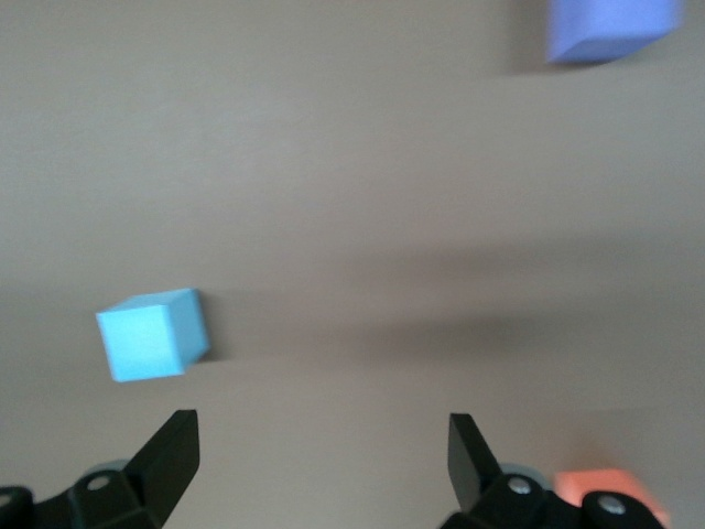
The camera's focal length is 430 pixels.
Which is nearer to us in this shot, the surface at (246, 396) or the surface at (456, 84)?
surface at (456, 84)

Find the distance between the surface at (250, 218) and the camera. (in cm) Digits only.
39.3

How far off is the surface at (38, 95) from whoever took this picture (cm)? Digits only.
37.9

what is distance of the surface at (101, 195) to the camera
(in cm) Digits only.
39.4

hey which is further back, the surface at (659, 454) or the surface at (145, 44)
surface at (659, 454)

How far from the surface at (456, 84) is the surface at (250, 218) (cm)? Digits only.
21.7

